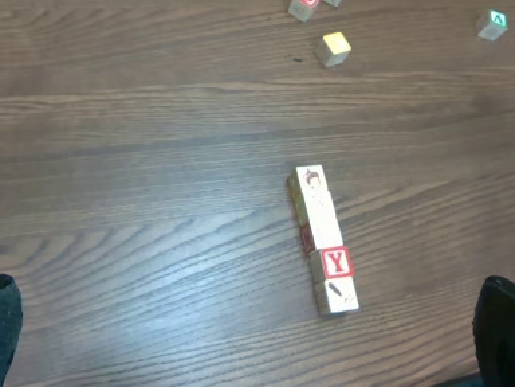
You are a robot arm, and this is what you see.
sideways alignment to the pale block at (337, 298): Right: 91 mm
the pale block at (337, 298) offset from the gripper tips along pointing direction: 240 mm
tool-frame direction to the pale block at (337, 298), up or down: Down
